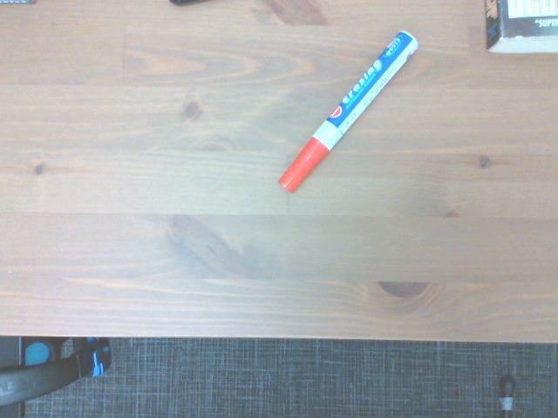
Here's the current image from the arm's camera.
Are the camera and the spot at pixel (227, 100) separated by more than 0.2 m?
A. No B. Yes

B. Yes

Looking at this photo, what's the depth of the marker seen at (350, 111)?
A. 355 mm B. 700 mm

A. 355 mm

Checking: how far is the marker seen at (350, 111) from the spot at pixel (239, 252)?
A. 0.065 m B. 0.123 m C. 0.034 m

B. 0.123 m

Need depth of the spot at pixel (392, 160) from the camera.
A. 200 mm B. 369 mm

B. 369 mm

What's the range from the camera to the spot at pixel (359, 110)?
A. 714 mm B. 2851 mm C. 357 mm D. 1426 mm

C. 357 mm

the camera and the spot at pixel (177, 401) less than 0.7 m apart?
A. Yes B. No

B. No

